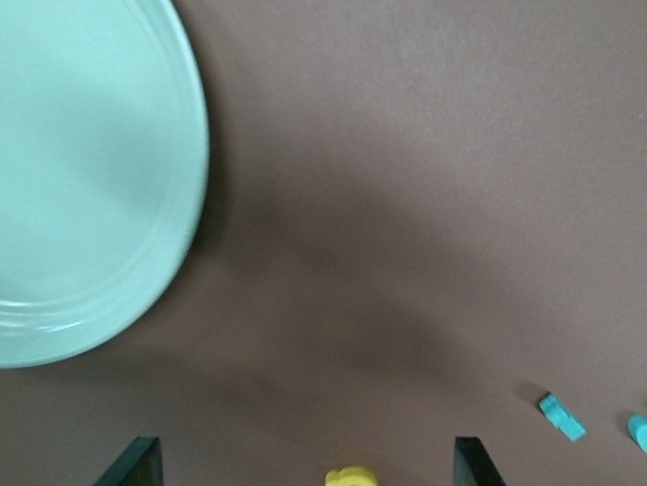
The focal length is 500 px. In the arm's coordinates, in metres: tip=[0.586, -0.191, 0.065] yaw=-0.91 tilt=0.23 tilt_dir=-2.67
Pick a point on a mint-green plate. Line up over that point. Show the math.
Mint-green plate: pixel (68, 125)
Where the gripper would land: (324, 347)
Offset right in the picture ≈ -0.103 m
Offset up in the picture ≈ 0.102 m
Picture right, in the arm's axes = (cos(yaw), sin(yaw)) = (cos(-0.91), sin(-0.91)) = (0.614, -0.790)
Picture up, in the arm's axes = (-sin(yaw), cos(yaw)) = (0.790, 0.614)
Move = offset right × picture right + offset up × picture up = -0.103 × (0.614, -0.790) + 0.102 × (0.790, 0.614) = (0.017, 0.144) m
Goal = tip + move = (0.586, -0.191) + (0.017, 0.144) = (0.603, -0.047) m
Length of the move = √(0.017² + 0.144²) = 0.145 m
Lined up before the move (within 0.02 m)? 0.145 ≥ 0.02, so no
